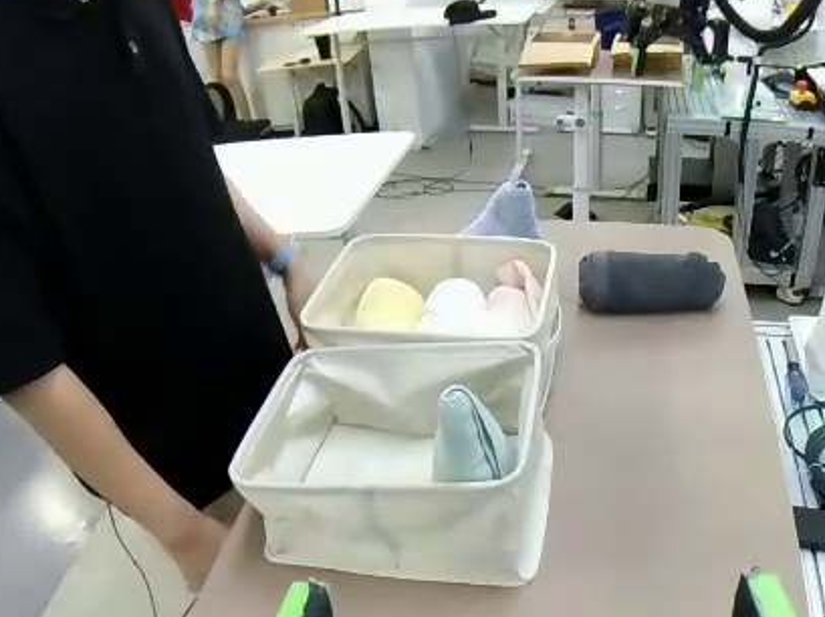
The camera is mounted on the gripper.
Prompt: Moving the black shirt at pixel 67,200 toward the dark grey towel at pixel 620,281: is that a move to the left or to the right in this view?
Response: Right.

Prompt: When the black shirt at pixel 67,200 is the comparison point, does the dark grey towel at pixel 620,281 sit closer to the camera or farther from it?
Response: Farther.

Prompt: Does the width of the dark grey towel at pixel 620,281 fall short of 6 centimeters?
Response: Nope.

